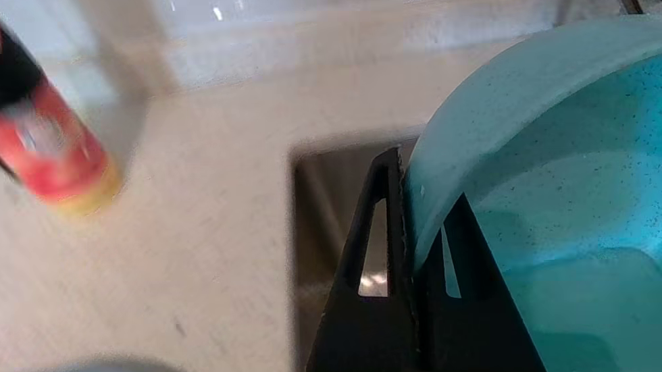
Range to pixel (x=68, y=204)? I need it in mm. Answer: 314 mm
Report the point-to-point distance between pixel (x=16, y=194) and the bowl at pixel (x=604, y=205). I need it in mm. Answer: 402 mm
Tell me which of the bowl at pixel (x=604, y=205) and pixel (x=479, y=135) sits nearer to the lens. Answer: pixel (x=479, y=135)
How far into the scene is pixel (x=608, y=217), counting from the camera? I need it in mm. Answer: 145 mm
Work out how far pixel (x=479, y=135) is from pixel (x=315, y=55). I need it in mm. Answer: 335 mm
Verify: pixel (x=295, y=109) has smaller depth from the camera than pixel (x=15, y=84). Write 1 for yes and 0 for no. Answer: 0
Depth to pixel (x=315, y=55), please. I need it in mm. Answer: 401 mm
What's the 3D distance pixel (x=295, y=109) to pixel (x=68, y=204)? I need it in mm. Answer: 183 mm
